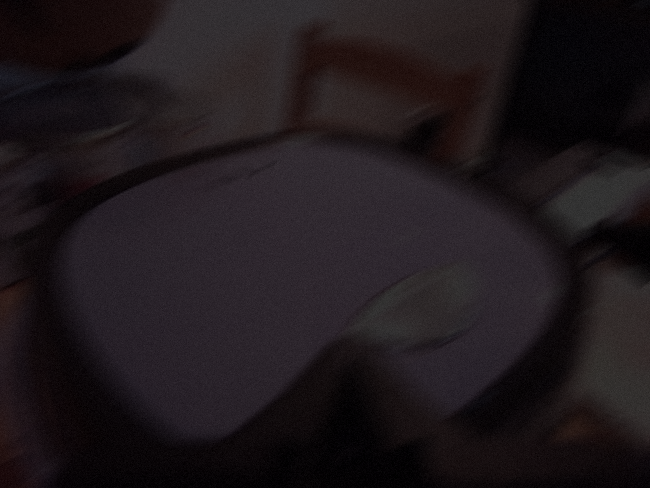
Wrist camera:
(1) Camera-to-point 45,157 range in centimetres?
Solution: 46.5
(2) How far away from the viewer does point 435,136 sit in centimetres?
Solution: 131.8
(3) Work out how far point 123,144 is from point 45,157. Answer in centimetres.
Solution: 7.6
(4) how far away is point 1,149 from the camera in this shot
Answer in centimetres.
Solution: 43.3
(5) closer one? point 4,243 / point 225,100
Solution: point 4,243
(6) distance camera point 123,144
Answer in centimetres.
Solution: 50.7
